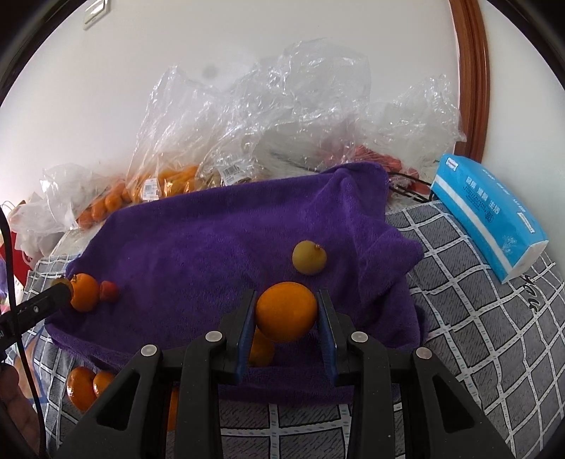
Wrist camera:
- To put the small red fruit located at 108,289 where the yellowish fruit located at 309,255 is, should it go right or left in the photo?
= right
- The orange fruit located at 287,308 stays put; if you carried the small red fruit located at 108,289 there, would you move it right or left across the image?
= right
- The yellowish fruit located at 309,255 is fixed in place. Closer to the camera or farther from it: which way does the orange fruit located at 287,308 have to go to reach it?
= farther
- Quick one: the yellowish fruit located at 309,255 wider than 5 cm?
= No.
